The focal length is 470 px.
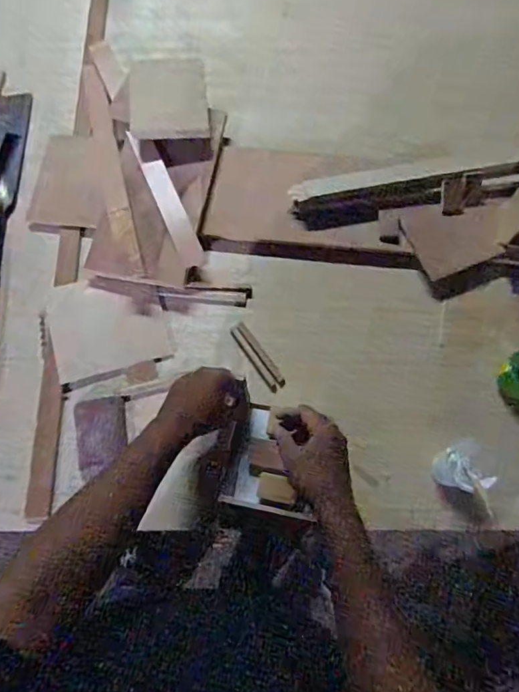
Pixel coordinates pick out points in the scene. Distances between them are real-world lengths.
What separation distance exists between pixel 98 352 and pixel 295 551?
419 mm

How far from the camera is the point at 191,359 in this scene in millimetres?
730

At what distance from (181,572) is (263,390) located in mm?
300

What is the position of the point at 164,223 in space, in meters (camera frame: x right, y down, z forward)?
(-0.150, -0.193, 0.753)

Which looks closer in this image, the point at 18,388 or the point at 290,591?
the point at 290,591

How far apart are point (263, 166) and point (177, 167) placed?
0.488 ft

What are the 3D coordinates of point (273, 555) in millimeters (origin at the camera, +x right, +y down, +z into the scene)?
(15, 225, 494)

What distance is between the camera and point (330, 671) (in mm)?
422

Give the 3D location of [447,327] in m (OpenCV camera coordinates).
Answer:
(0.301, -0.028, 0.748)

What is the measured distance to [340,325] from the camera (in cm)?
77.0

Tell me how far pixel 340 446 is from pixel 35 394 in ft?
1.509

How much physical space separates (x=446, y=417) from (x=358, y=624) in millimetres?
374

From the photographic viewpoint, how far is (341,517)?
0.499 metres

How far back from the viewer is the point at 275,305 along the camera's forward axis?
763 mm

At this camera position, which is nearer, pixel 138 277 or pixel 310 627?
pixel 310 627

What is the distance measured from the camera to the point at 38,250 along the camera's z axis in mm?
767

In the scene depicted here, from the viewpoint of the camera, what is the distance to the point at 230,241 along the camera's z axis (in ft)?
2.530

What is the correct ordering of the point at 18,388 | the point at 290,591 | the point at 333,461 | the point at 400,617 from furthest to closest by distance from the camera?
the point at 18,388
the point at 333,461
the point at 290,591
the point at 400,617

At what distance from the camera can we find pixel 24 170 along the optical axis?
2.699 feet

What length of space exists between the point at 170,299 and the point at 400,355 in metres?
0.379

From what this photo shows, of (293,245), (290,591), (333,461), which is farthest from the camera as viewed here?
(293,245)

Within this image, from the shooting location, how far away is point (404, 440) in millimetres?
707

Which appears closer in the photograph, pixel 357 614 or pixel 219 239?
pixel 357 614
